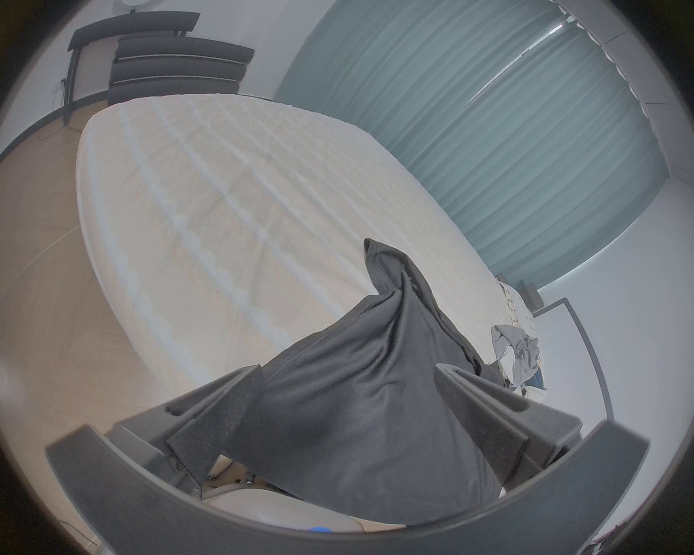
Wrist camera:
**Question:** Given the spot at pixel <477, 219> and the spot at pixel <424, 393>, return the one farther from the camera.
a. the spot at pixel <477, 219>
b. the spot at pixel <424, 393>
**Answer:** a.

**Question:** Given the spot at pixel <419, 175> and the spot at pixel <378, 425>, return the one farther from the camera.
a. the spot at pixel <419, 175>
b. the spot at pixel <378, 425>
**Answer:** a.

**Question:** Given the spot at pixel <468, 141> and the spot at pixel <262, 323>, return the one farther from the camera.
a. the spot at pixel <262, 323>
b. the spot at pixel <468, 141>
**Answer:** b.

**Question:** Estimate the distance from the camera to the spot at pixel <338, 285>.
a. 766 mm
b. 255 mm
c. 442 mm
**Answer:** b.

**Question:** If you stretched a string from the spot at pixel <262, 323> straight to the spot at pixel <468, 141>, how long would it be?
a. 6630 mm
b. 1727 mm
c. 3384 mm
**Answer:** b.

**Question:** Calculate the distance from the spot at pixel <338, 285> to the spot at pixel <378, 425>.
a. 271 mm
b. 180 mm
**Answer:** b.

**Question:** Distance between the spot at pixel <424, 393> and the spot at pixel <419, 175> please
a. 1616 mm
b. 850 mm
**Answer:** a.

